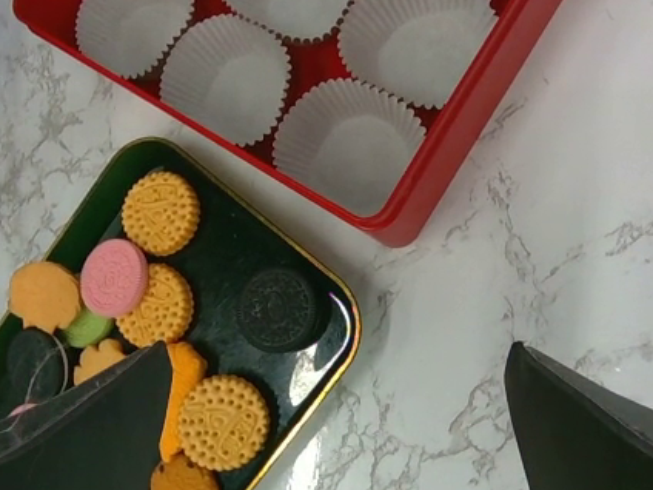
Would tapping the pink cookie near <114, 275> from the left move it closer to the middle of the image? yes
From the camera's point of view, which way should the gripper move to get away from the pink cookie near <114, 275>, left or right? right
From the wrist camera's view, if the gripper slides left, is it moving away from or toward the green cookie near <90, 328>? toward
